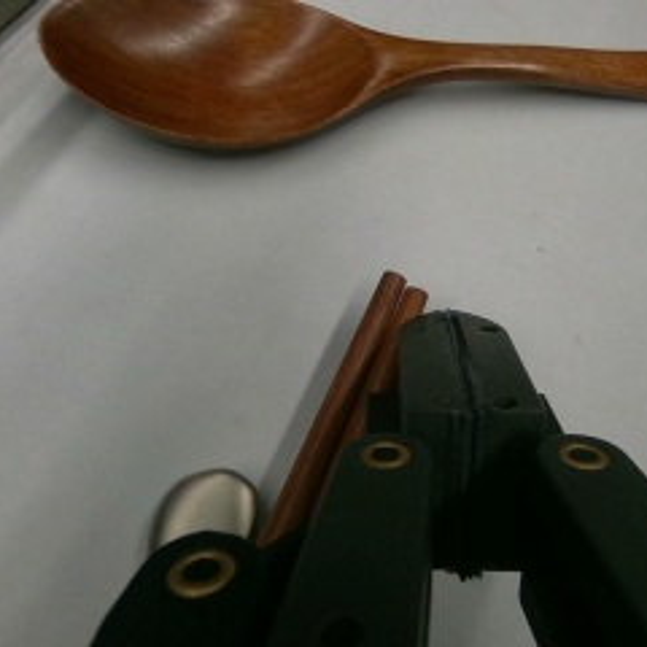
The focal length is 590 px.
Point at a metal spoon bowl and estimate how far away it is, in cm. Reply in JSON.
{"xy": [208, 508], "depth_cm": 9.6}
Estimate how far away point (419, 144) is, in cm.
13.5
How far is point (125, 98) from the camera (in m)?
0.115
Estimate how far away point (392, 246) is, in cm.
12.4
